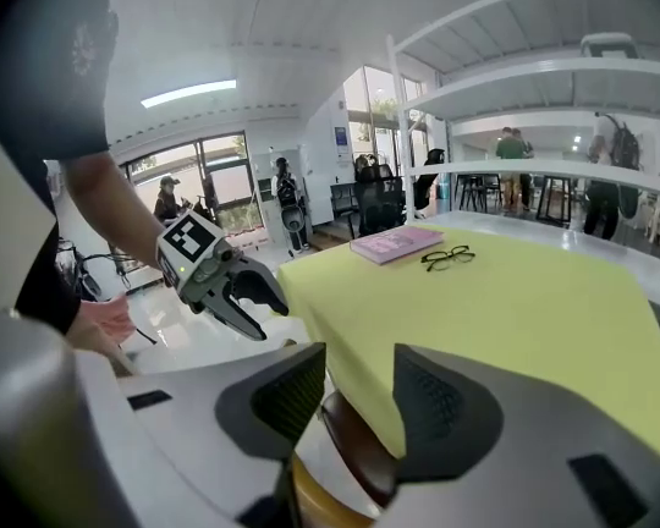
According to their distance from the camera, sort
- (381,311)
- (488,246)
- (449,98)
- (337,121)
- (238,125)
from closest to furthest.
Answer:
(381,311), (488,246), (449,98), (238,125), (337,121)

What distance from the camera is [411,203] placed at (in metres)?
1.11

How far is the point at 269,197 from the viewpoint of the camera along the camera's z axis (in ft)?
11.10

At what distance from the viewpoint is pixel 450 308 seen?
246 mm

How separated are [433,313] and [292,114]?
4.51m

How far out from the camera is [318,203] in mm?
3729

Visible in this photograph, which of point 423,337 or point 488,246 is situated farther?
point 488,246

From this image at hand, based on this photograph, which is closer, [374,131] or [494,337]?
[494,337]

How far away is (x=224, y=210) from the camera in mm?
3731

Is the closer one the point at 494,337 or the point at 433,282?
the point at 494,337

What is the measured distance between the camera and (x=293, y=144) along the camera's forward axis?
356.4cm

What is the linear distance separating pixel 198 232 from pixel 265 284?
0.13m

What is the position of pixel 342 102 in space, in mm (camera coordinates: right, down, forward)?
(196, -3909, 3576)

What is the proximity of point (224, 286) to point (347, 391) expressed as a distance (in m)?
0.29

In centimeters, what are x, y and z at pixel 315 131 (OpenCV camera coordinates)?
(-39.0, -297.5, 363.4)

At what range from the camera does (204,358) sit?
131.3 centimetres

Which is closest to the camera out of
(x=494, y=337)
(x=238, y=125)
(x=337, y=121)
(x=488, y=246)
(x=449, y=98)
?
(x=494, y=337)

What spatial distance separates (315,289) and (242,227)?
4.16 meters

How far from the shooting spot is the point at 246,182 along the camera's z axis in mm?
3759

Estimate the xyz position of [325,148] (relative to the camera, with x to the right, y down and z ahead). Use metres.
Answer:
(-0.154, -2.644, 3.830)

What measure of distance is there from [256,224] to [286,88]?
2.80m

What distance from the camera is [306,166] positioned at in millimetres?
3469

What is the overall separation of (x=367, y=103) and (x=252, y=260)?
5.68 m
